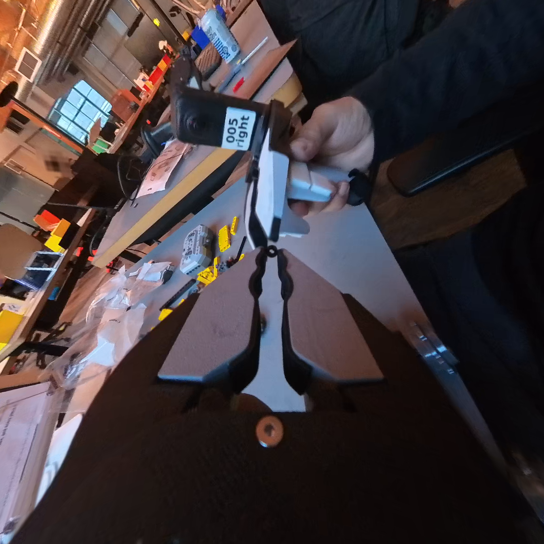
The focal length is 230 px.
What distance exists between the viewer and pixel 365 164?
23.8 centimetres

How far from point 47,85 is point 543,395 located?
7815 mm

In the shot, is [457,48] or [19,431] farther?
[19,431]

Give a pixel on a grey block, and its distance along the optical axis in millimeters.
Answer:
(194, 250), 420 millimeters

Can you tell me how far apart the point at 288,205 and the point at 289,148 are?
0.196 feet

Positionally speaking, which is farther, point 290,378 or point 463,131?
point 463,131

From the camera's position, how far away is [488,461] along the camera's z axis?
135 mm

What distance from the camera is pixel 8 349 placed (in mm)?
1340

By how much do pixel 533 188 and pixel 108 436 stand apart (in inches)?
15.49

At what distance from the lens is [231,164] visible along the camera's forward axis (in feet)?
1.713

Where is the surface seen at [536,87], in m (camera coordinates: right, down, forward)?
(0.266, -0.186, 0.229)

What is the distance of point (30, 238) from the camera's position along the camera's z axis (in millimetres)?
1590

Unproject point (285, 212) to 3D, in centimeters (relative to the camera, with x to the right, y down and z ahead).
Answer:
(1.3, -5.6, 21.3)

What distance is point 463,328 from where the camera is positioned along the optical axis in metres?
0.242

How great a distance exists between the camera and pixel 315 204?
0.230 m

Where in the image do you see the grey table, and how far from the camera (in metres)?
(338, 258), 0.264 metres

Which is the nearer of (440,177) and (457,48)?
(457,48)

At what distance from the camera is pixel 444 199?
88.5 centimetres

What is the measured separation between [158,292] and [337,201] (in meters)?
0.446

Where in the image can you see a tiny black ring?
(272, 251)
